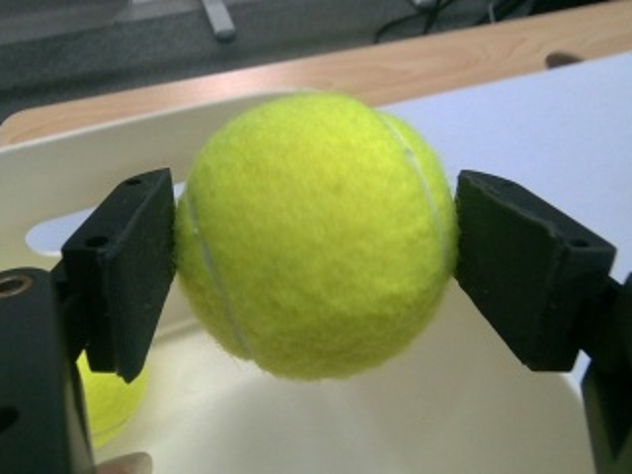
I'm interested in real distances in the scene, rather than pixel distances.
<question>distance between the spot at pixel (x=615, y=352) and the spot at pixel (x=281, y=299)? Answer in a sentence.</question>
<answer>The real-world distance between the spot at pixel (x=615, y=352) and the spot at pixel (x=281, y=299) is approximately 56 millimeters.</answer>
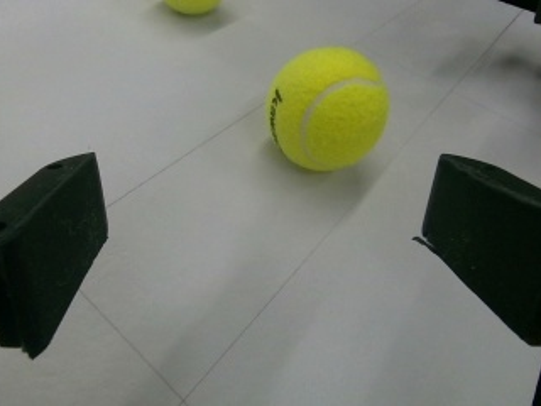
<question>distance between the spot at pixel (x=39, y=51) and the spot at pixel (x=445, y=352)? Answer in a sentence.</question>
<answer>The real-world distance between the spot at pixel (x=39, y=51) and the spot at pixel (x=445, y=352) is approximately 309 millimeters.</answer>
